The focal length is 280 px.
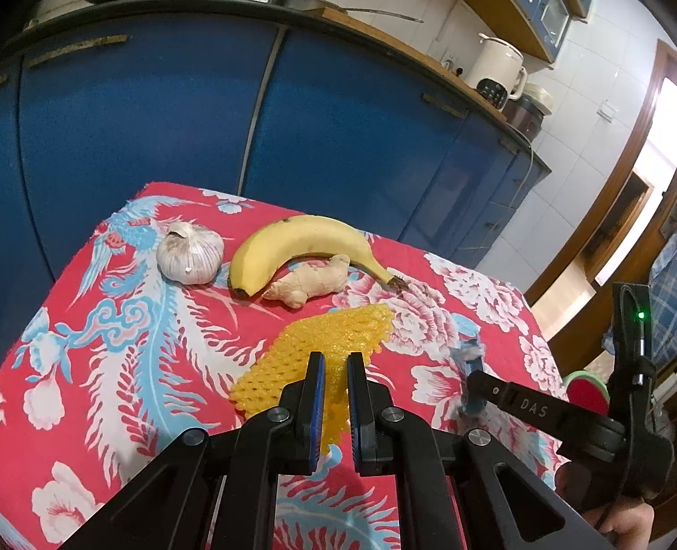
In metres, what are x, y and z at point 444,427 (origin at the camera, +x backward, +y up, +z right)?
(-0.172, -0.111, 0.078)

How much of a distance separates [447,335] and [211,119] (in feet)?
1.319

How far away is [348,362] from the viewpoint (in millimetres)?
111

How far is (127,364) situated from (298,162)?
1.334 feet

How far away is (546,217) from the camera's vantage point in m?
0.995

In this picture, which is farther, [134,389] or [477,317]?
[477,317]

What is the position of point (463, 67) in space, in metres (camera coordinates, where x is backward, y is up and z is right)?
(-0.871, 0.922, 0.545)

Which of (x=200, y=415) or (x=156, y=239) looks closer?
(x=200, y=415)

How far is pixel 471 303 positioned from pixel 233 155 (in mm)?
393

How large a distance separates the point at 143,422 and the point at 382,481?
0.145m

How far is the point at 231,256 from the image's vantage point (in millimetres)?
231

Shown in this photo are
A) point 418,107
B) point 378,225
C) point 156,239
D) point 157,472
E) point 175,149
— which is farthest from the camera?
point 378,225

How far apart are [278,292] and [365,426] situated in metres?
0.140

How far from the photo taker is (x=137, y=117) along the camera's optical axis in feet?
0.819

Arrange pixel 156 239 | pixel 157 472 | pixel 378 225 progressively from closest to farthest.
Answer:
pixel 157 472 → pixel 156 239 → pixel 378 225

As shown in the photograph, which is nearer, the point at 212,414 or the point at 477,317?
the point at 212,414

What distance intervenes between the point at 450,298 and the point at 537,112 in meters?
1.135

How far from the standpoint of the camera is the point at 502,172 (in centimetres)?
78.9

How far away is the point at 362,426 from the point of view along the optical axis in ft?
0.231

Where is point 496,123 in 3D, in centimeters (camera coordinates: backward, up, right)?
(-58.1, 41.5, 42.4)

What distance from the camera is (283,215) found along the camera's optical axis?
0.306 m

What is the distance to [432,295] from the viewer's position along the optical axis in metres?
0.285

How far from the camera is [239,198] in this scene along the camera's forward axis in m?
0.305
